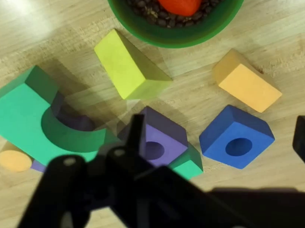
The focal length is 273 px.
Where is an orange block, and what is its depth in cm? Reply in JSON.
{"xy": [248, 86], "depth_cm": 31.9}
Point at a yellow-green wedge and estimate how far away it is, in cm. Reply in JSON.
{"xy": [122, 65], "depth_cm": 30.5}
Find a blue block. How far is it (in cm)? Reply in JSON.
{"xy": [239, 146], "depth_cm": 39.4}
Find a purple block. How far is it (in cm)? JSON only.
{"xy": [170, 143], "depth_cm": 37.3}
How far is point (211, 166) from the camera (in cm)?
46.8
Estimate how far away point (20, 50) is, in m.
0.319
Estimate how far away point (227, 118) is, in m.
0.366
